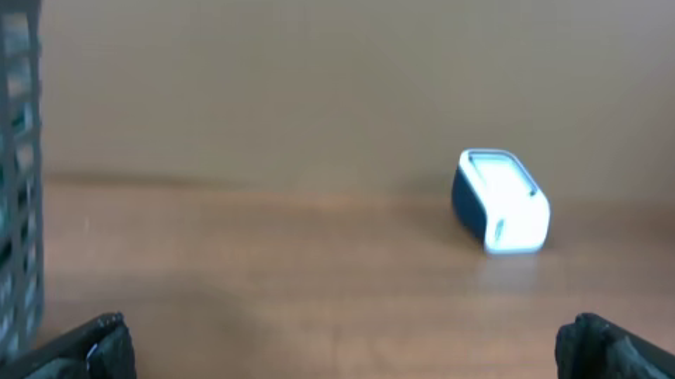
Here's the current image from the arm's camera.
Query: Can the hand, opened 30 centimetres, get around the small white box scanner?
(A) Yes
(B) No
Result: A
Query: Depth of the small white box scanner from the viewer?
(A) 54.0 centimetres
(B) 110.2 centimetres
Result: A
